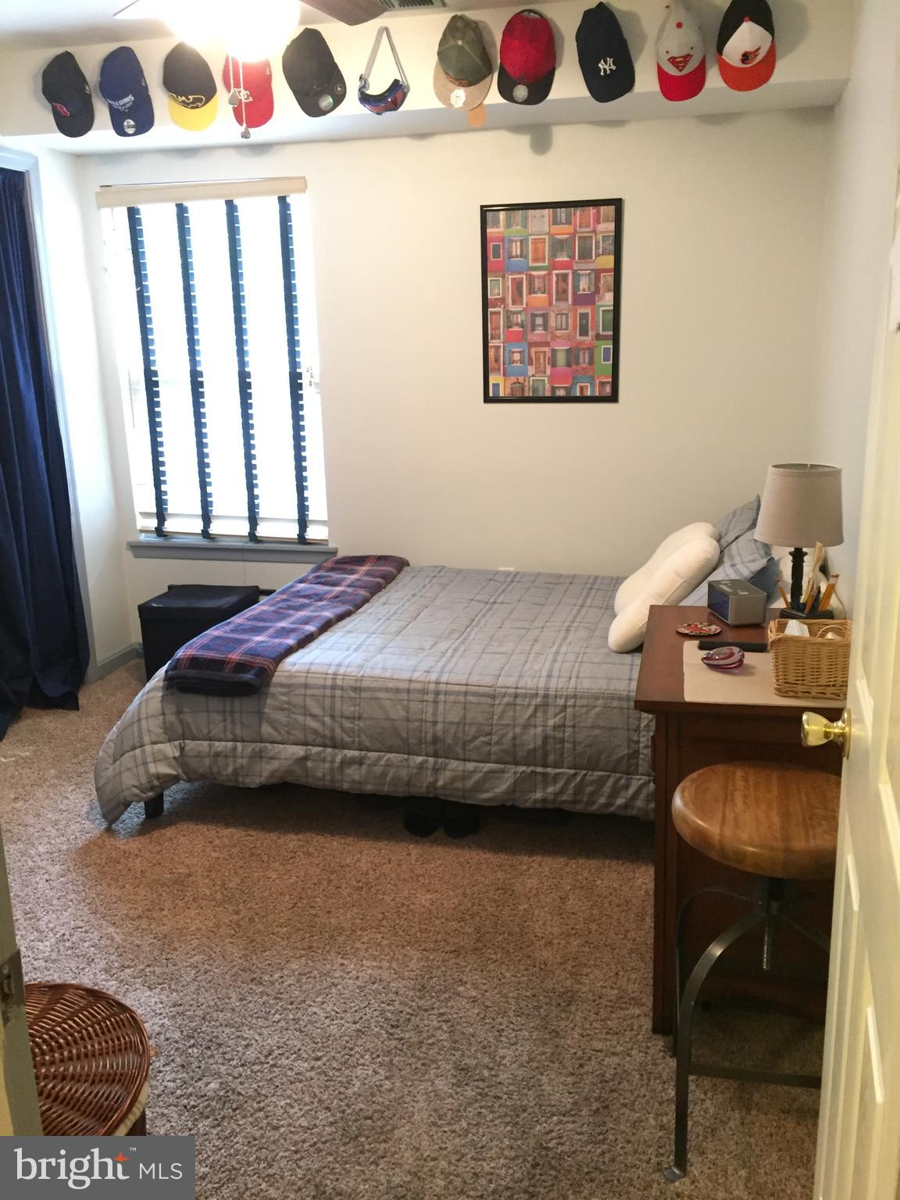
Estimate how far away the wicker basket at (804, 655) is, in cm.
192.6
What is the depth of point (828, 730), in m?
1.347
